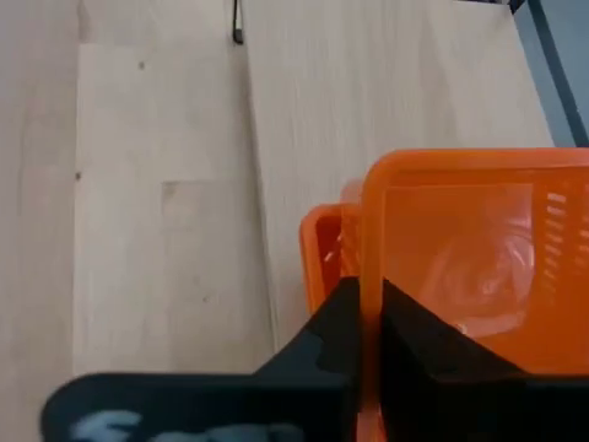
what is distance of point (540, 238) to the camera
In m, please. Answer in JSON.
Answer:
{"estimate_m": 0.167}
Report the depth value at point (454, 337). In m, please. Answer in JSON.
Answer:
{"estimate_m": 0.068}
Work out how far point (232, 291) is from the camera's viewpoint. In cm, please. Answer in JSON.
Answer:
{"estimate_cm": 23.3}
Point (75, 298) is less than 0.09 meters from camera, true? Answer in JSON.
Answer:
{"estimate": false}
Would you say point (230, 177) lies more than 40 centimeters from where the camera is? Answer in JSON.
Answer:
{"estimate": false}
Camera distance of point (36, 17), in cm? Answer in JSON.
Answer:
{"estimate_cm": 26.0}
